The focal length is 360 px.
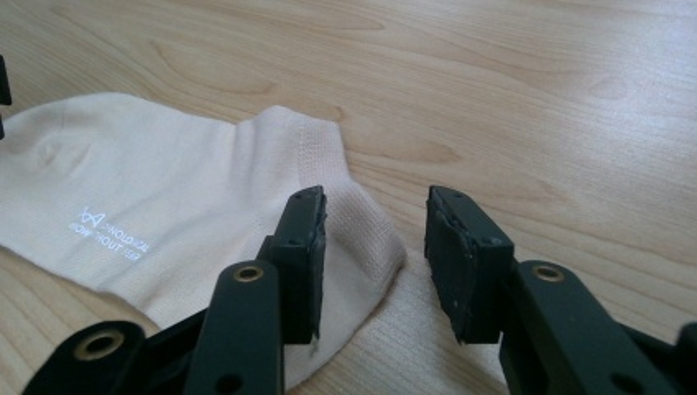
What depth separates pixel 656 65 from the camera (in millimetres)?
141

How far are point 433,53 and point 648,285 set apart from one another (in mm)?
121

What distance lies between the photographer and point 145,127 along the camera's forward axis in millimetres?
161

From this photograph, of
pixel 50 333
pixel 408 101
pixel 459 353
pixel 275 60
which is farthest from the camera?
pixel 275 60

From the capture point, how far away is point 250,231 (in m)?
0.104

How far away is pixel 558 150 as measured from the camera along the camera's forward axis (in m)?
0.126

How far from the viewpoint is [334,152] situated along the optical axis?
13.5 centimetres

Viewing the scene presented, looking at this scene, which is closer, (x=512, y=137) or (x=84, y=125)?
(x=512, y=137)

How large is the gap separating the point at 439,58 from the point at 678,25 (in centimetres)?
10.0

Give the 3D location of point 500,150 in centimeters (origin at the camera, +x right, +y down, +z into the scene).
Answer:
(5.6, -1.7, 13.0)

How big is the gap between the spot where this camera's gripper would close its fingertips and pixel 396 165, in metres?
0.030

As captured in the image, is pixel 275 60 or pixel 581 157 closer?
pixel 581 157

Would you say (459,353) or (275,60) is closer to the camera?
(459,353)

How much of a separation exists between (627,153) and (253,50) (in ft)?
0.561

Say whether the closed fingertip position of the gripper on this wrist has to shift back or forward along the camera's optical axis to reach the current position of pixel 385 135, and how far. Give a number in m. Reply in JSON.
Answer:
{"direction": "forward", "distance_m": 0.029}

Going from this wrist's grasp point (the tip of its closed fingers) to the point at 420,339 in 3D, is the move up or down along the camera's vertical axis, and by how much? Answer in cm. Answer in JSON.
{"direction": "down", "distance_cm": 3.1}

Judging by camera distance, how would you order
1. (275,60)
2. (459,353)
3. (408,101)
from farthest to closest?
(275,60)
(408,101)
(459,353)

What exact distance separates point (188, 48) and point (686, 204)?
9.01 inches

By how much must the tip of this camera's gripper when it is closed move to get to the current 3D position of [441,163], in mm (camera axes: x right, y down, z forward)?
(25, -21, 18)

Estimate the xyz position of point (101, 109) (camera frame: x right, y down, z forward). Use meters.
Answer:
(-0.116, -0.042, 0.167)

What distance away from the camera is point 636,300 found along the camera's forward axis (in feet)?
0.316

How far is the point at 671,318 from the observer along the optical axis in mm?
93

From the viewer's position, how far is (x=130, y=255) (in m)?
0.123

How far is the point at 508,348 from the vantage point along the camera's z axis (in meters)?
0.070

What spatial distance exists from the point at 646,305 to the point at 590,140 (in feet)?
0.192

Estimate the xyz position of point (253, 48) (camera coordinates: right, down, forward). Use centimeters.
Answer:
(-4.9, -7.9, 18.8)
